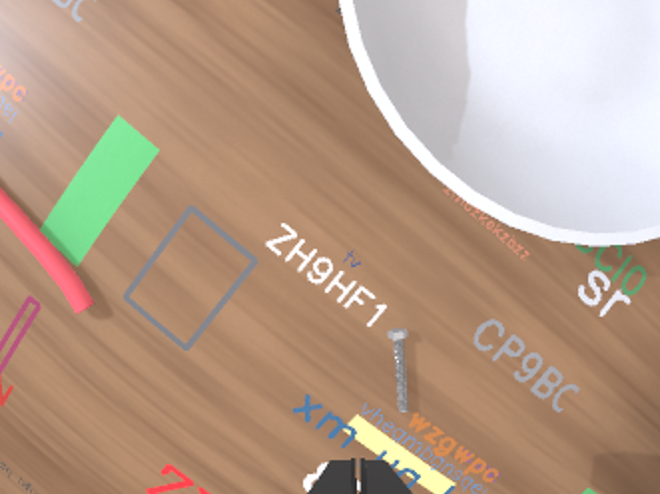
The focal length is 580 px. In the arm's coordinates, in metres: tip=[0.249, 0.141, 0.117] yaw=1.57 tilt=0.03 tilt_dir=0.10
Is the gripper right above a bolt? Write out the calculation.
Bolt: at (399, 367)
Spot straight below the gripper: (353, 370)
Offset right in the image ≈ 0.013 m
Offset up in the image ≈ 0.002 m
Image right, in the arm's axes = (cos(yaw), sin(yaw)) = (cos(1.57), sin(1.57)) = (0.001, 1.000)
Image up, in the arm's axes = (-sin(yaw), cos(yaw)) = (-1.000, 0.001)
Move = offset right × image right + offset up × image up = 0.013 × (0.001, 1.000) + 0.002 × (-1.000, 0.001) = (-0.002, 0.013) m
Target = tip + move = (0.249, 0.141) + (-0.002, 0.013) = (0.247, 0.154) m
Distance to move = √((-0.002)² + 0.013²) = 0.013 m
Lined up (within 0.02 m)? 0.013 < 0.02, so yes
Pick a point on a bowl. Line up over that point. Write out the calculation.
Bowl: at (565, 8)
Spot straight below the gripper: (353, 370)
Offset right in the image ≈ 0.059 m
Offset up in the image ≈ 0.103 m
Image right, in the arm's axes = (cos(yaw), sin(yaw)) = (cos(1.57), sin(1.57)) = (0.001, 1.000)
Image up, in the arm's axes = (-sin(yaw), cos(yaw)) = (-1.000, 0.001)
Move = offset right × image right + offset up × image up = 0.059 × (0.001, 1.000) + 0.103 × (-1.000, 0.001) = (-0.103, 0.059) m
Target = tip + move = (0.249, 0.141) + (-0.103, 0.059) = (0.146, 0.200) m
Distance to move = √((-0.103)² + 0.059²) = 0.119 m
Lined up to begin with (within 0.02 m)? 0.119 ≥ 0.02, so no
